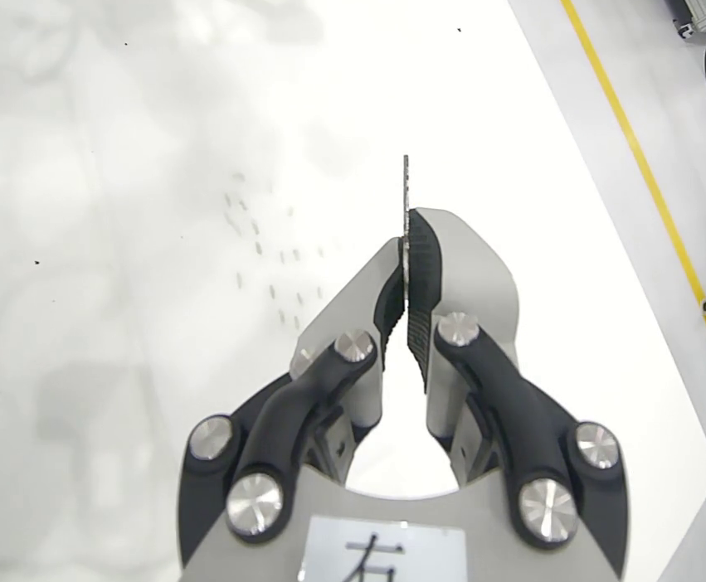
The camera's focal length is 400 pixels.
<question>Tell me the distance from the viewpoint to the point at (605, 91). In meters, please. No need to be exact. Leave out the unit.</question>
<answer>1.7</answer>
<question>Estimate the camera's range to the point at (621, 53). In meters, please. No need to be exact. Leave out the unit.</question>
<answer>1.9</answer>
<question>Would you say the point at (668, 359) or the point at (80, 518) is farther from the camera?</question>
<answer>point at (668, 359)</answer>
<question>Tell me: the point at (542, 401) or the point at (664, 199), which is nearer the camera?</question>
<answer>point at (542, 401)</answer>
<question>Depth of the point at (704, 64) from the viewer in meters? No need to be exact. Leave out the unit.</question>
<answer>2.3</answer>
